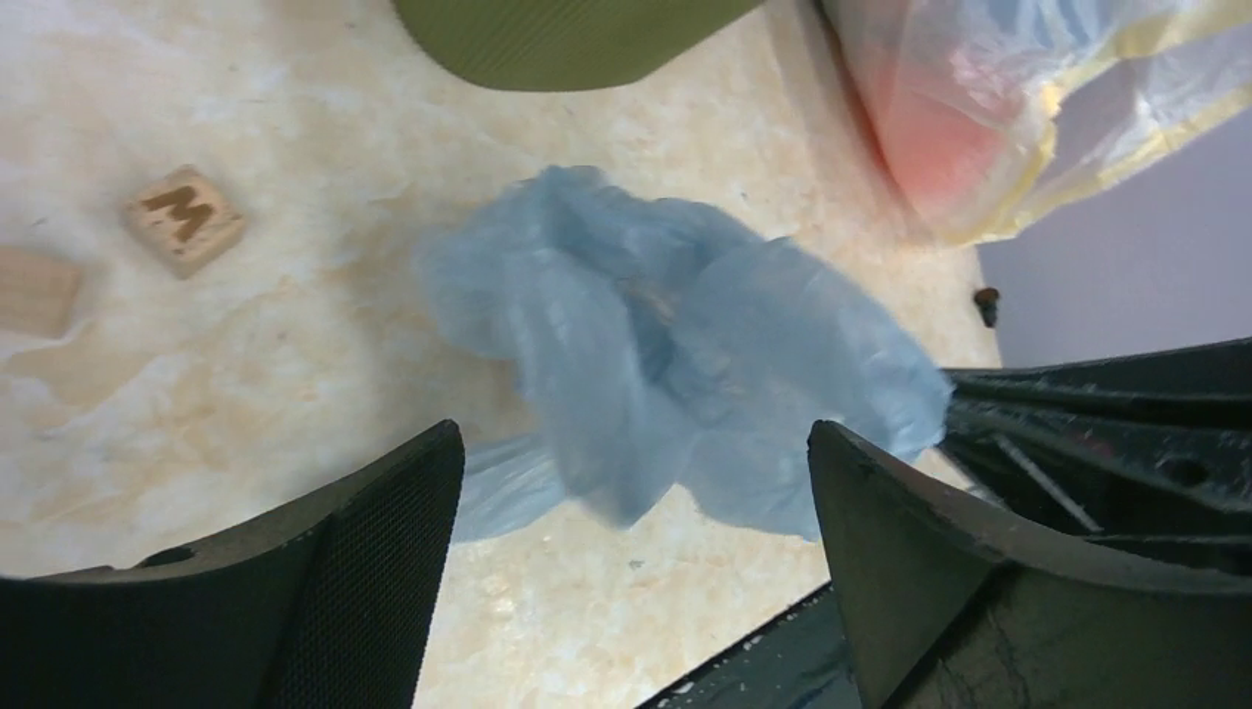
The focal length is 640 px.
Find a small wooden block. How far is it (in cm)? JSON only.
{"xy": [185, 220], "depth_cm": 24.4}
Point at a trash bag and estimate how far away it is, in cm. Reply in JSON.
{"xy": [688, 340], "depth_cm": 18.9}
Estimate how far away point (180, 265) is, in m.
0.246
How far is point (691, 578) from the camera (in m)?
0.410
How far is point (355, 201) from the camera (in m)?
0.312
